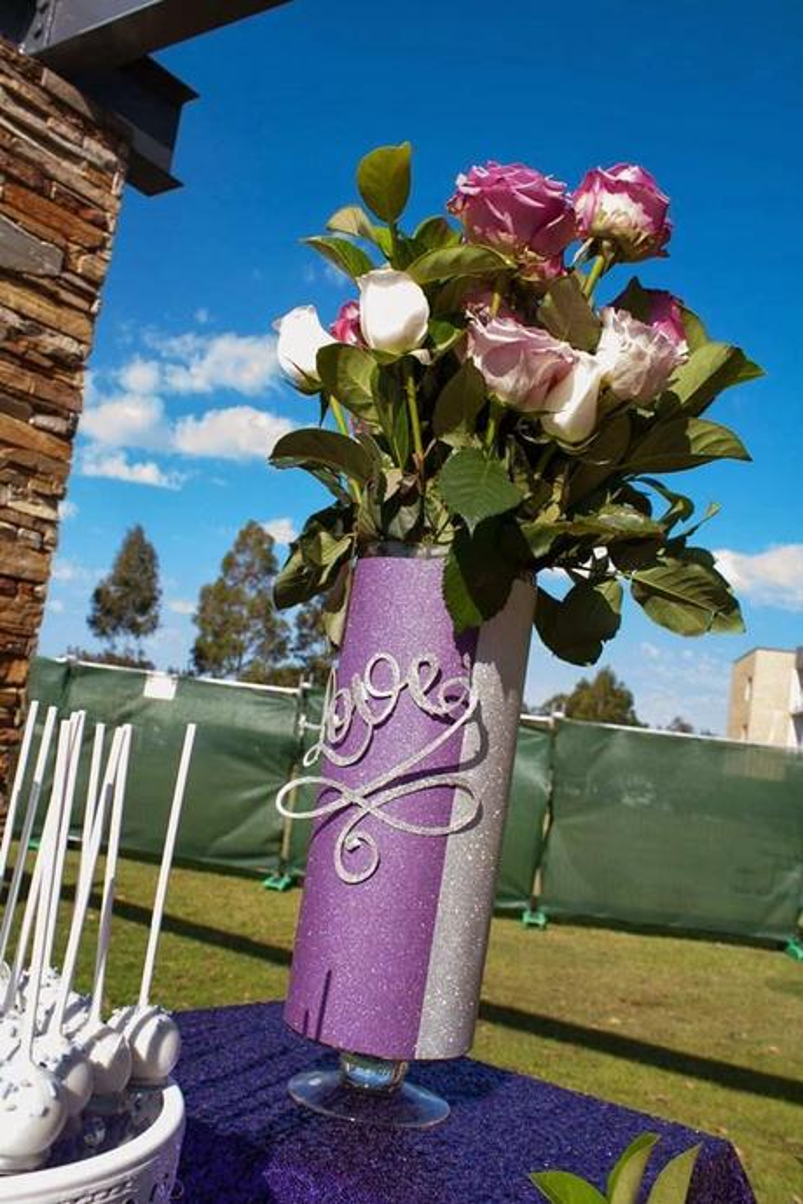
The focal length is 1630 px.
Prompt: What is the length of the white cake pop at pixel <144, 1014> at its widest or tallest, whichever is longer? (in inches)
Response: I make the white cake pop at pixel <144, 1014> about 6.7 inches.

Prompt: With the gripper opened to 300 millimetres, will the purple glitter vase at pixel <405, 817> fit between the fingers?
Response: yes

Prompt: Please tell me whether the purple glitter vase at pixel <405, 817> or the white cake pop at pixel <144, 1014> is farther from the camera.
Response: My answer is the purple glitter vase.

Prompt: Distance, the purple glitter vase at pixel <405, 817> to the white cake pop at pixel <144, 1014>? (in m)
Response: 0.234 metres

